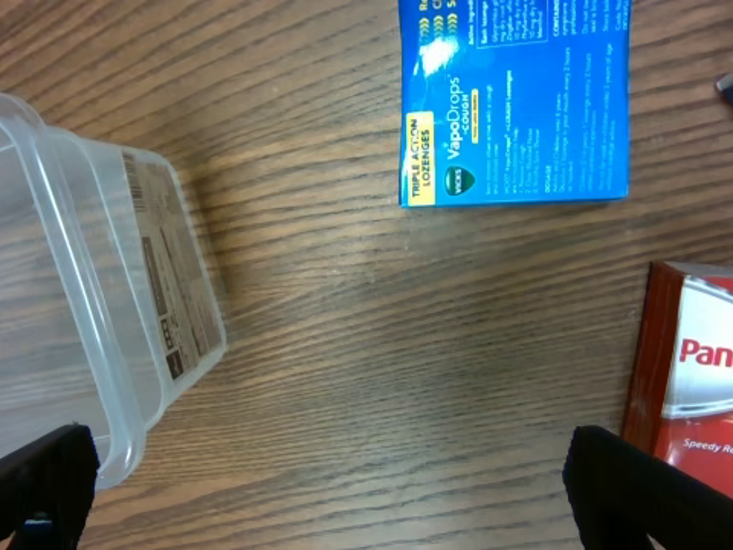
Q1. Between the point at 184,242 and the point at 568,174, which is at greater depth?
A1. point at 184,242

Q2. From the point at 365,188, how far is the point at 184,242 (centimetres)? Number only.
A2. 8.7

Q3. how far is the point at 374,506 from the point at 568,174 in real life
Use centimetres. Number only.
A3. 18.1

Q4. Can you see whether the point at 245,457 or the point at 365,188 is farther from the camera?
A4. point at 245,457

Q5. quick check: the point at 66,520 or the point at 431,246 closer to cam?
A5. point at 66,520

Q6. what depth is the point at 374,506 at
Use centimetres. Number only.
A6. 25.2

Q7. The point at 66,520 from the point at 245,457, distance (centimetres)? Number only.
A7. 18.7

